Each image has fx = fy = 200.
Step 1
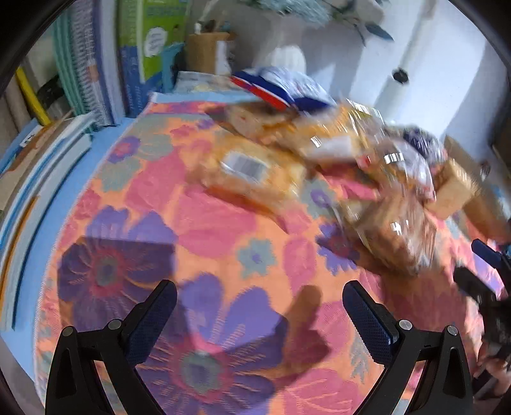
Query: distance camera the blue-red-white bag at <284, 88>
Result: ~5.9 inches.
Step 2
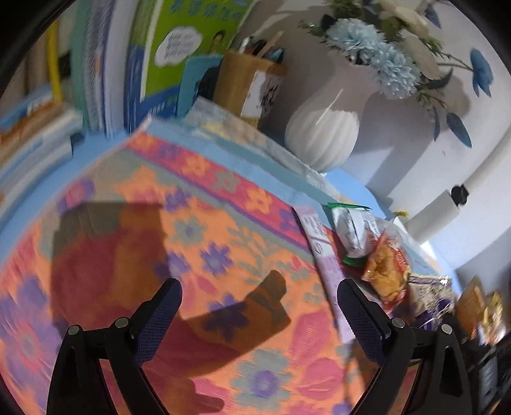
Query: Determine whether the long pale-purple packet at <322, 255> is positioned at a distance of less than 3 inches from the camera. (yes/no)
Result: No.
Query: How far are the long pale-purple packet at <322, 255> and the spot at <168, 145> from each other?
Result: ~7.7 inches.
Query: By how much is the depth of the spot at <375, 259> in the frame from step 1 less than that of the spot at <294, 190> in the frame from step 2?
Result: 2.5 inches.
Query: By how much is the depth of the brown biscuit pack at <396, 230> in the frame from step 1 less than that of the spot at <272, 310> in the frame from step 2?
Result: 1.0 inches.
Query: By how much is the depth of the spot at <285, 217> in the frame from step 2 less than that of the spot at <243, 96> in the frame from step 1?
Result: 2.8 inches.
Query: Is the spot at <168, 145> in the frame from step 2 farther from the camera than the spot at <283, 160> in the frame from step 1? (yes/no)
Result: Yes.
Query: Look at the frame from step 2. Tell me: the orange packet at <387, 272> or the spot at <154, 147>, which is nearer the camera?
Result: The orange packet at <387, 272>.
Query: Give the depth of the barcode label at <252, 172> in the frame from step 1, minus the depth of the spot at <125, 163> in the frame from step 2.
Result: -1.0 inches.
